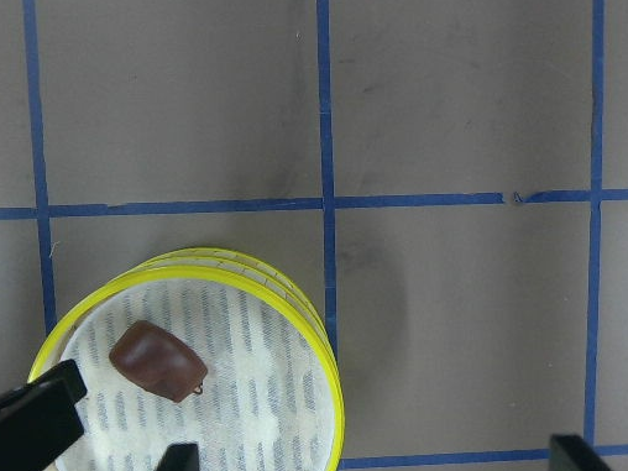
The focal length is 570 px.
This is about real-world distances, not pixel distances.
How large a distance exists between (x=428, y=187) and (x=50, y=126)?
1.071ft

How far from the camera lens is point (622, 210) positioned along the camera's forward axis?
0.501m

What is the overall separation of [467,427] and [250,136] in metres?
0.328

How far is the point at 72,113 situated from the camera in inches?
19.19

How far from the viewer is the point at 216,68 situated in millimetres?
485

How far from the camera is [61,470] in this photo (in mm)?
408

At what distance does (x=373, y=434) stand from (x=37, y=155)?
383 millimetres

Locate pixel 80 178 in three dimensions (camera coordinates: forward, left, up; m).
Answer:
(0.493, 0.198, 0.048)

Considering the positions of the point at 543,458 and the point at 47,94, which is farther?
the point at 543,458

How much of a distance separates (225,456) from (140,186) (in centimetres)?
23.3

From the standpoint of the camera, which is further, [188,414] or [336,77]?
[336,77]

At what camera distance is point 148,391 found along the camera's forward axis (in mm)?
402

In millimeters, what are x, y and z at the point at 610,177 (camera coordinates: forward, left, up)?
(498, -262, 52)

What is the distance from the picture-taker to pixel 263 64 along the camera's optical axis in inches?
19.11

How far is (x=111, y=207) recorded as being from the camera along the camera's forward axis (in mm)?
496

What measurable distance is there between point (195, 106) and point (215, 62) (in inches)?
1.61

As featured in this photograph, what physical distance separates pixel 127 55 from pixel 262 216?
0.175m

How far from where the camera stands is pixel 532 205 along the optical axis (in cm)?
50.0

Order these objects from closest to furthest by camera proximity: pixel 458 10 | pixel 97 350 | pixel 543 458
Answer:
1. pixel 97 350
2. pixel 458 10
3. pixel 543 458

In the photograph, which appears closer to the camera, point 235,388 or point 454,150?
point 235,388

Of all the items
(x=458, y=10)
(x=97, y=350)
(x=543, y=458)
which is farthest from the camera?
(x=543, y=458)

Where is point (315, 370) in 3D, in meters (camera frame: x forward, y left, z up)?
(0.423, -0.001, -0.100)

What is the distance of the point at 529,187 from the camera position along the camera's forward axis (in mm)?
499
